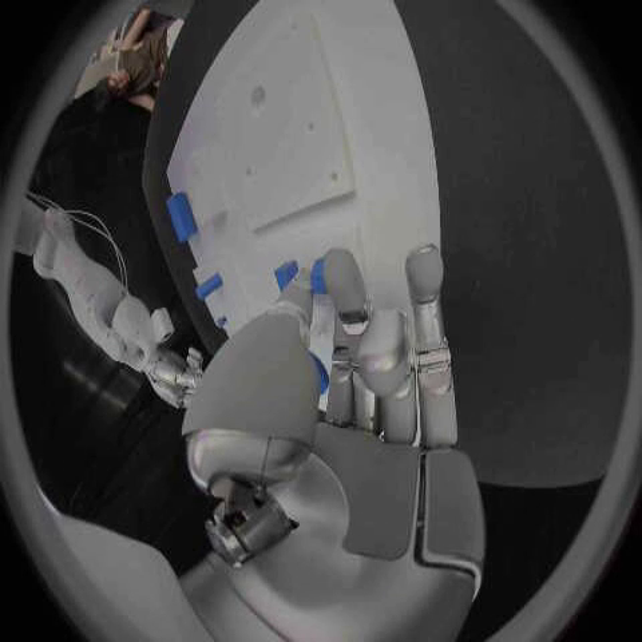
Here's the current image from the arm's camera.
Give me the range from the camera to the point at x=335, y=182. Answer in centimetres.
9.8cm
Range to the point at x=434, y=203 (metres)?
0.079m
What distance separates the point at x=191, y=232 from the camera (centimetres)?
22.6cm
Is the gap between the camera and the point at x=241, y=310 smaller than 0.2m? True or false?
false
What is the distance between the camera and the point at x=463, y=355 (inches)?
4.4in
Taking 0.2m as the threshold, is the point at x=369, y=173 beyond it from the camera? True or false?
false
